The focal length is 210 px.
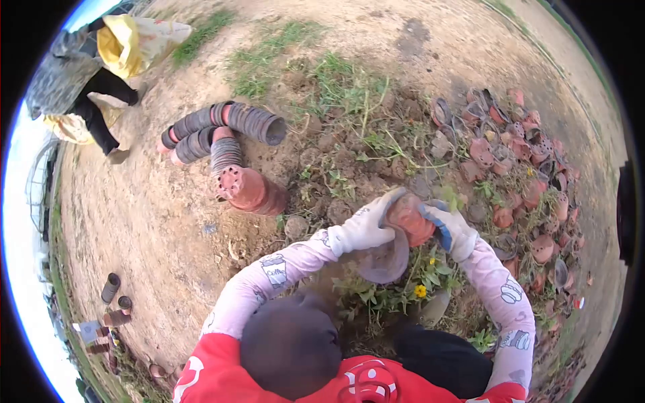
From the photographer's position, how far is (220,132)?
60.6cm

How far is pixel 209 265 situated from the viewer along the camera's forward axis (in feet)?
2.198

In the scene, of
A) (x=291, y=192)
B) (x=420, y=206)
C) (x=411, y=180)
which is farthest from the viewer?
(x=291, y=192)

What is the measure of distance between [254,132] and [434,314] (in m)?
0.774

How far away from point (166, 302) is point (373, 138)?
1.075 metres

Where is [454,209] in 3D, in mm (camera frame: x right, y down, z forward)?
(232, -7, 298)

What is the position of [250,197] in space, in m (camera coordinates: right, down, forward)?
(-0.149, -0.034, 0.430)

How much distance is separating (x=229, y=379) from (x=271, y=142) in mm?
639

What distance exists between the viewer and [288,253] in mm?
348

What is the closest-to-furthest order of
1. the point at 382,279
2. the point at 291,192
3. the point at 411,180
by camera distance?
the point at 382,279, the point at 411,180, the point at 291,192

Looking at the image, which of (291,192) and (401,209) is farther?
(291,192)

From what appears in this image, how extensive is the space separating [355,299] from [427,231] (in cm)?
24.9

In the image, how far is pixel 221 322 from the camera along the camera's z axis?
21.6cm

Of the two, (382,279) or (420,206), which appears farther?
(382,279)

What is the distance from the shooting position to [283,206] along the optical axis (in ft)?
1.960

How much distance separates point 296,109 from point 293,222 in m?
0.383

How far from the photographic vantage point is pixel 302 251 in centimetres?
34.9

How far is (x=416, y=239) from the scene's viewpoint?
1.156 feet

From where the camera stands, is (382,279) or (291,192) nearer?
(382,279)

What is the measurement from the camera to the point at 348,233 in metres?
0.352

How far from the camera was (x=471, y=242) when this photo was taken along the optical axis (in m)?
0.270

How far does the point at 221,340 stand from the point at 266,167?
1.862ft

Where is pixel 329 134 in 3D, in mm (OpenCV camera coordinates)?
(31, -227, 565)
